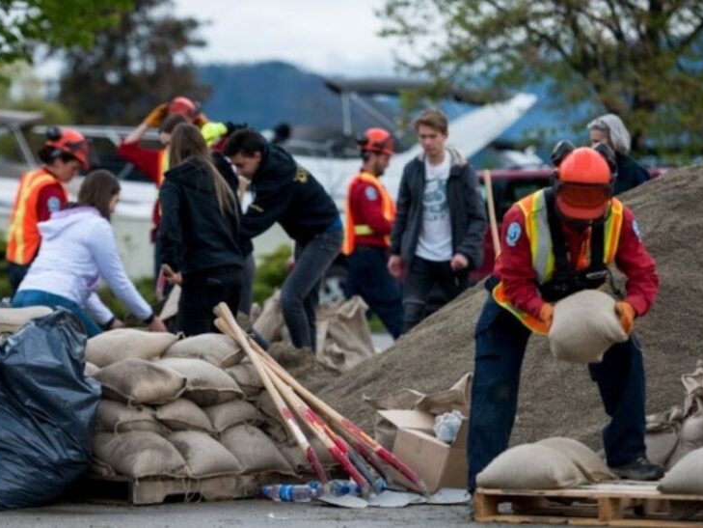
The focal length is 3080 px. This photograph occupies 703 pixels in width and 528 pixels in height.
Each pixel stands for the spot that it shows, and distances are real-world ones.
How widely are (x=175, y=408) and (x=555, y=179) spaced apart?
2459 millimetres

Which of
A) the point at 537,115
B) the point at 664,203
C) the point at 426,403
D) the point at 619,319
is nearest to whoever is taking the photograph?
the point at 619,319

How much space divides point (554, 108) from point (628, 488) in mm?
25818

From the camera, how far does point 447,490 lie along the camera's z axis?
14333mm

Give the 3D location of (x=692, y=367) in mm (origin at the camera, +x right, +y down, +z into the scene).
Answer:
(1732, 524, 15653)

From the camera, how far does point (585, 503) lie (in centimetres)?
1292

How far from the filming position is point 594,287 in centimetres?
1286

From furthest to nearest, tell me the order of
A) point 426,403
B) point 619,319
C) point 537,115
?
point 537,115, point 426,403, point 619,319

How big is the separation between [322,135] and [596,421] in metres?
36.0

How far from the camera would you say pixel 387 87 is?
5124 centimetres

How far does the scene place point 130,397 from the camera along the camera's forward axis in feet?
45.7

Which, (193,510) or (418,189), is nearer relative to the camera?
(193,510)

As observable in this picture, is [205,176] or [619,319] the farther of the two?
[205,176]

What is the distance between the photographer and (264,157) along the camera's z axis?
18.7m

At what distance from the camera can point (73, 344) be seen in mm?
14040

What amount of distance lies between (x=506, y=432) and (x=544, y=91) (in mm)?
26053

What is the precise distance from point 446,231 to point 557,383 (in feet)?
17.0

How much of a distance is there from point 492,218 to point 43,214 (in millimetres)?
2996

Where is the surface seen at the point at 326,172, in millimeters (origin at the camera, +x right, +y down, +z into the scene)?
(-352, -1287, 43315)

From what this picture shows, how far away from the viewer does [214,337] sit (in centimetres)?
1524

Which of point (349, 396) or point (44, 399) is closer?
point (44, 399)

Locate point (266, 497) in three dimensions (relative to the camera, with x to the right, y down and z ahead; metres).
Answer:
(-0.39, 1.08, 14.26)

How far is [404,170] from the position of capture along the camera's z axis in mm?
20982
